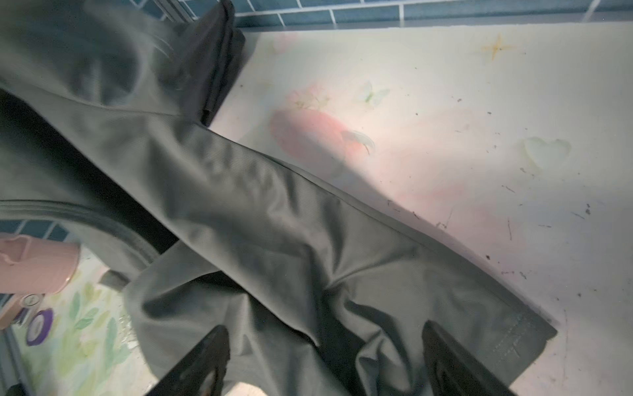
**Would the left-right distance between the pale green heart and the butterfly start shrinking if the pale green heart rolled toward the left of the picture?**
Yes.

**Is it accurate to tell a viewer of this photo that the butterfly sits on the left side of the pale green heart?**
Yes.

